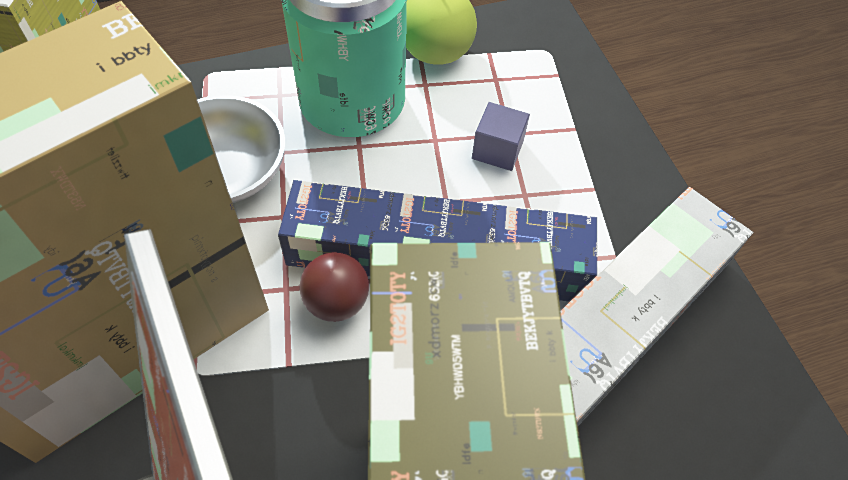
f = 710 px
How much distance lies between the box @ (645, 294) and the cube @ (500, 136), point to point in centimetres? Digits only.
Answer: 15.0
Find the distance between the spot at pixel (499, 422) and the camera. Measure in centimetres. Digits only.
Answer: 21.7
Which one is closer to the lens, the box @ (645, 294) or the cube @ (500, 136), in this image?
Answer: box
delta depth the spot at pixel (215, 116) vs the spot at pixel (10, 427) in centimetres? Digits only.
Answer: 16.0
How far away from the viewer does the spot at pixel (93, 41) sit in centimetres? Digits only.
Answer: 29.0
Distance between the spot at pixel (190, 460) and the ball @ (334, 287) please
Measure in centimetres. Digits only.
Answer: 22.7
